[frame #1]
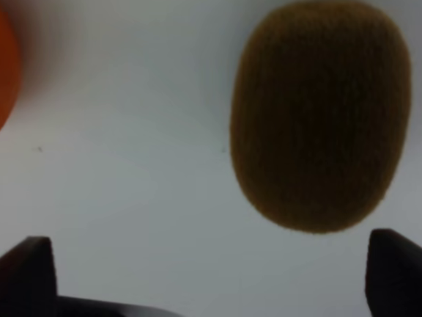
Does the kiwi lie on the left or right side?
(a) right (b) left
a
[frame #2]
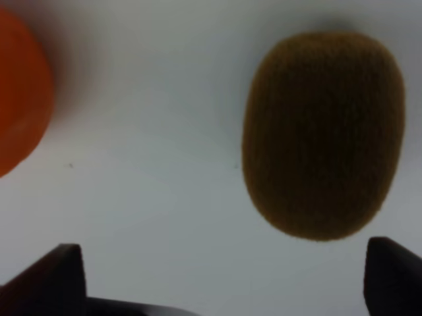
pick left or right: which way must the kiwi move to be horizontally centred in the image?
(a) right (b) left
b
